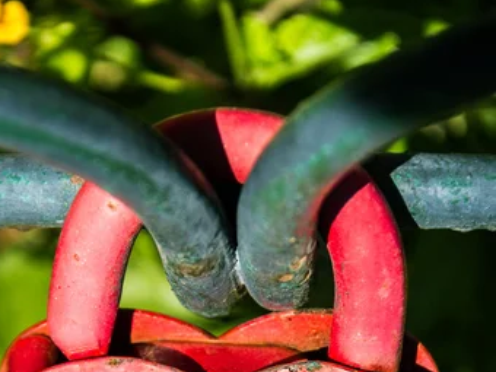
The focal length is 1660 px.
### Answer this for the image: the point at (97, 149) closer to the camera than the point at (318, 369)?
Options: No | Yes
Yes

### What distance separates the pink shackle located at (226, 172) from the camera?
Options: 266 millimeters | 462 millimeters
266 millimeters

### Let me know the depth of the point at (210, 296).
Options: 420 millimeters | 273 millimeters
273 millimeters

### From the camera, how far is the point at (213, 231)?
Options: 61 millimeters | 30 millimeters | 255 millimeters | 125 millimeters
255 millimeters

### If you stretched a string from the point at (318, 369) straight to the pink shackle located at (226, 172), how long would it be?
Options: 36 millimeters | 21 millimeters
36 millimeters

